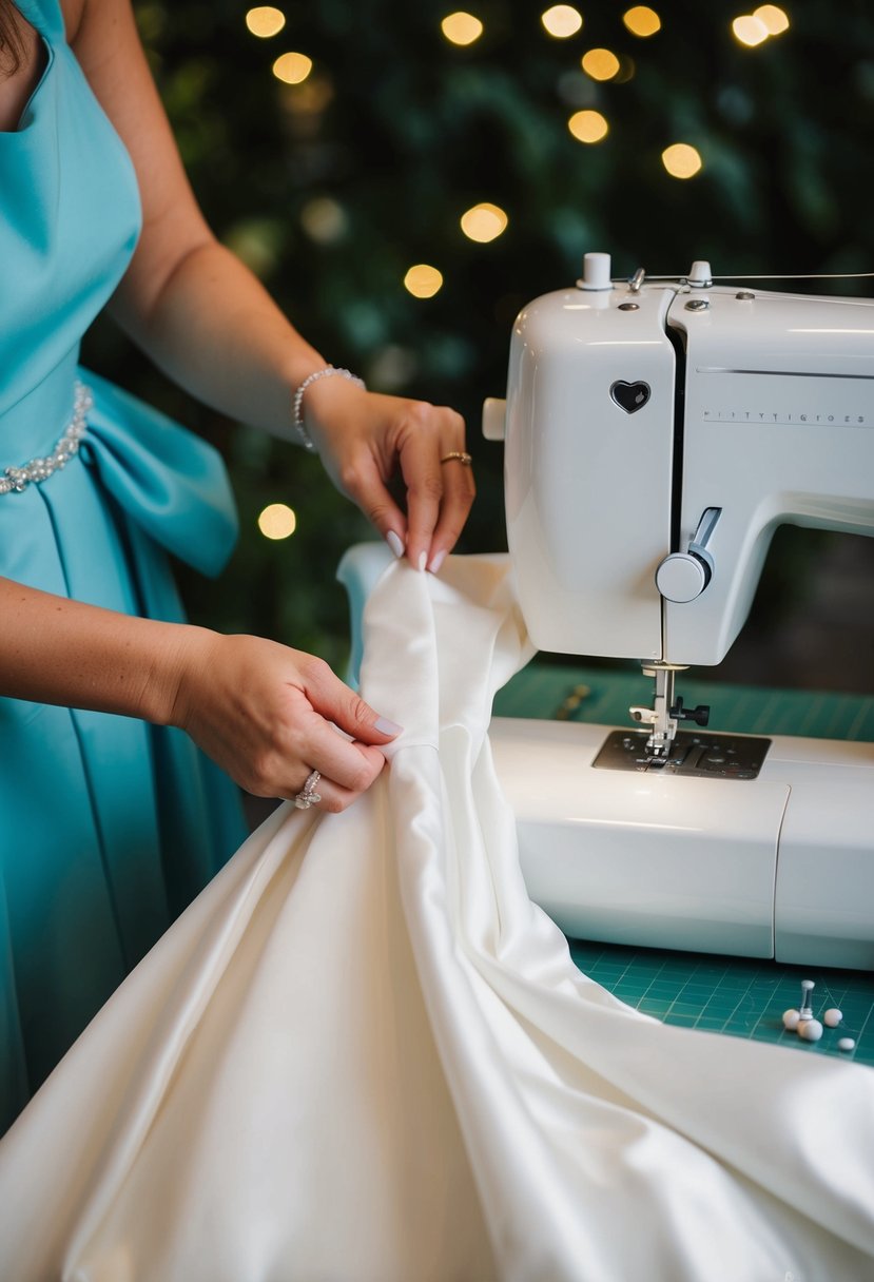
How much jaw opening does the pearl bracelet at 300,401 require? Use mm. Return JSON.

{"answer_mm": 50}

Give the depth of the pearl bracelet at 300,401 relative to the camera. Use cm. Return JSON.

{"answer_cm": 137.6}

